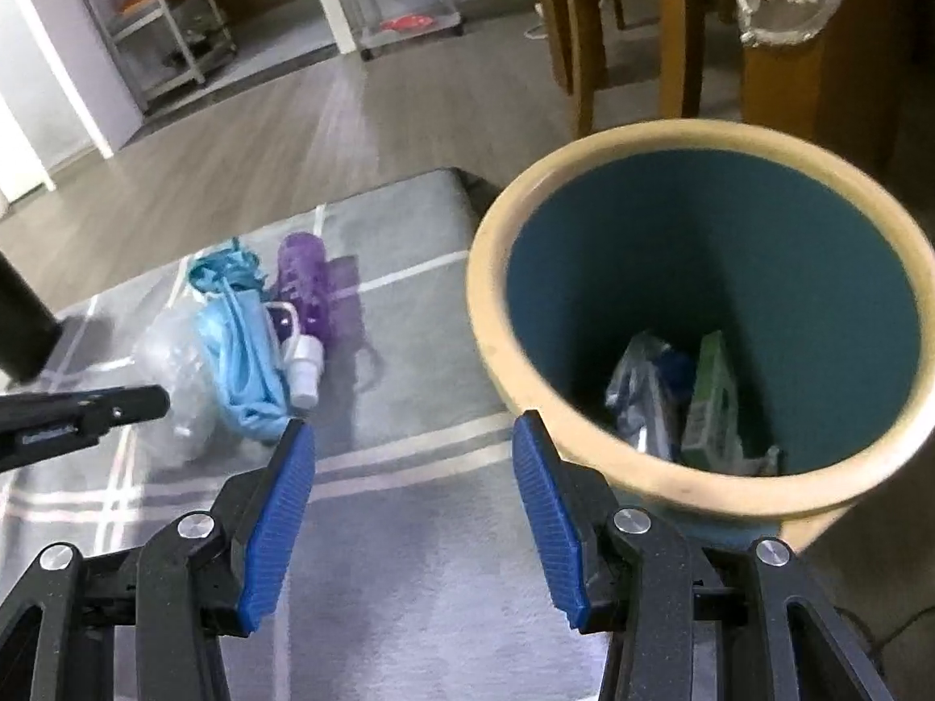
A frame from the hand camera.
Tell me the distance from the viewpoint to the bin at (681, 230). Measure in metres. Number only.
0.320
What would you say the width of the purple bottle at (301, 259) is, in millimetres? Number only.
30
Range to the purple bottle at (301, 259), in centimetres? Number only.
29.8
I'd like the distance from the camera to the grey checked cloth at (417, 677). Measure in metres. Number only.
0.146
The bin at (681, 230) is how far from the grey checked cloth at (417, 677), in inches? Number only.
12.7
